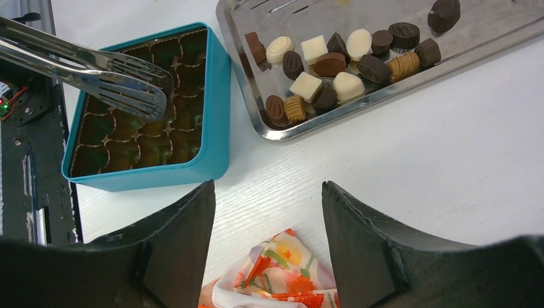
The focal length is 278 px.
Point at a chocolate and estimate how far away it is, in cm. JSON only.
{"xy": [334, 64], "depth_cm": 30.7}
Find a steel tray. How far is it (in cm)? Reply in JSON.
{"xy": [301, 16], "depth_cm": 36.4}
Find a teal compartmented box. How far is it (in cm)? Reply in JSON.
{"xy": [192, 170], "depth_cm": 28.0}
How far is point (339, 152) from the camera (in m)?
0.292
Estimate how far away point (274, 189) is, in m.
0.299
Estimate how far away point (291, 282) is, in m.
0.252
